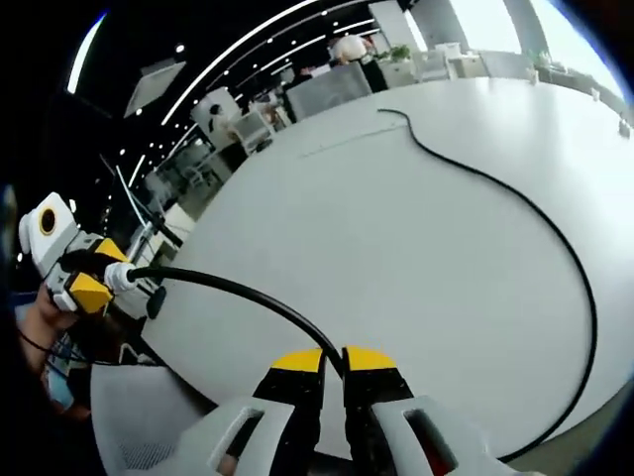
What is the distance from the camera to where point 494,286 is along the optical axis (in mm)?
140

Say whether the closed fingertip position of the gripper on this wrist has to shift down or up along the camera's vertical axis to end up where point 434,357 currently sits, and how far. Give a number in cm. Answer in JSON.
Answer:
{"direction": "down", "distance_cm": 2.6}

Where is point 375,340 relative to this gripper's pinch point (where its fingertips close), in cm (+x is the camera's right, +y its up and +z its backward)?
(3.9, -2.0, -4.1)

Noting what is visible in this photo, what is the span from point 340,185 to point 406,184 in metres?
0.12

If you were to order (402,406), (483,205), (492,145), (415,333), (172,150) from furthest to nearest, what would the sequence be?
1. (172,150)
2. (492,145)
3. (483,205)
4. (415,333)
5. (402,406)

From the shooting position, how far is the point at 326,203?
13.25 inches

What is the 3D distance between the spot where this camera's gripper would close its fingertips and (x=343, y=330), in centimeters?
6.5

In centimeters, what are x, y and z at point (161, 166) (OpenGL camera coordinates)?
(-417.6, 204.2, -379.4)

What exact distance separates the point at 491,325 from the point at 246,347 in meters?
0.26

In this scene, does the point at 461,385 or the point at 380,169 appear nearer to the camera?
the point at 461,385

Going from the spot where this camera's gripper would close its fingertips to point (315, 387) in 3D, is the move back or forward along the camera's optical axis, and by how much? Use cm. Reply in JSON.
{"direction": "back", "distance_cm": 6.2}

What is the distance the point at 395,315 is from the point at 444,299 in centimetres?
4.6

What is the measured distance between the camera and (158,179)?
376.7 centimetres

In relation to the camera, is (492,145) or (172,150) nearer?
(492,145)

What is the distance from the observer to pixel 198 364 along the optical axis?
23.6cm

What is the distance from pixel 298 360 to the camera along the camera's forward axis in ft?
0.27

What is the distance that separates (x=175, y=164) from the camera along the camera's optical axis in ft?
13.11

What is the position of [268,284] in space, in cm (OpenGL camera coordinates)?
(-7.9, -5.1, -27.7)

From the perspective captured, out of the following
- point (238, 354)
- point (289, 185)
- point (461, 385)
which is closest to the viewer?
point (461, 385)

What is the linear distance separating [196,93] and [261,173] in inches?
224.11

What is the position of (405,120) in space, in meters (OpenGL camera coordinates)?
(0.201, 0.322, -0.438)

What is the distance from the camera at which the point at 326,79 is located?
0.87 metres

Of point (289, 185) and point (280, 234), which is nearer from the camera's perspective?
point (280, 234)

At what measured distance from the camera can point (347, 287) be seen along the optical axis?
0.22m

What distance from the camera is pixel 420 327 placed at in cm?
15.5

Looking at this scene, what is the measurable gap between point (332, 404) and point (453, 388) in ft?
0.33

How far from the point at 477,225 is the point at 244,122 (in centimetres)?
300.2
